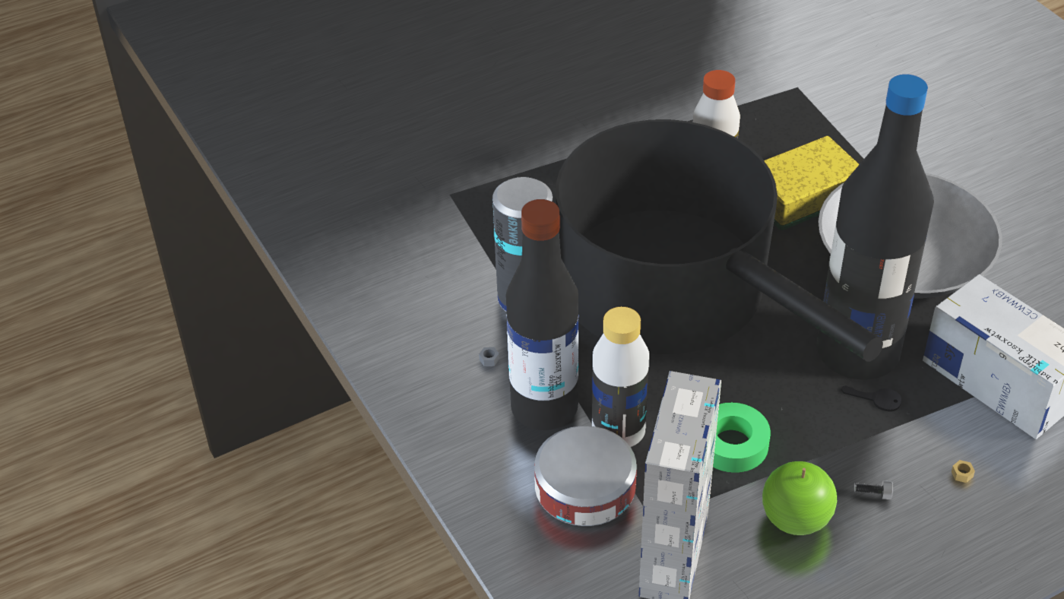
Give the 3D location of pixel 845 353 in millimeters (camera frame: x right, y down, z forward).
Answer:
(278, 48, 1399)

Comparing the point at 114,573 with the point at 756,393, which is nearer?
the point at 756,393

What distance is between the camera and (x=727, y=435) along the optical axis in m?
1.373

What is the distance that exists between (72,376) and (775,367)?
148.7 centimetres

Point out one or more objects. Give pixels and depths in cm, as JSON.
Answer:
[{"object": "sponge", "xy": [808, 179], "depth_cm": 155.0}, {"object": "box", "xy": [678, 486], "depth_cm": 114.6}]

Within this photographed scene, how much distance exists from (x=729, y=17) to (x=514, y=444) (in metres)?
0.667

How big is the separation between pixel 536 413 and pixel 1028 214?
0.557m

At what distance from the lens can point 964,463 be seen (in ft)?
4.384

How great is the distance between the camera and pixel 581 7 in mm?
1824

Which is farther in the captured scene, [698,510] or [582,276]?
[582,276]

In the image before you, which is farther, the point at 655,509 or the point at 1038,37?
the point at 1038,37

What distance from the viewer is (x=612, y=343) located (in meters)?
1.287

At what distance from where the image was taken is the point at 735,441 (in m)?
1.368

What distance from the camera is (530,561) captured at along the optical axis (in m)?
1.285

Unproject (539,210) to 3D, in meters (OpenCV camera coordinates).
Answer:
(0.006, -0.070, 1.239)

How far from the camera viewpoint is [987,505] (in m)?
1.316

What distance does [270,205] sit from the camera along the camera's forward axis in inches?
62.77

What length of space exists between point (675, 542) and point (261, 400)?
1.316 meters
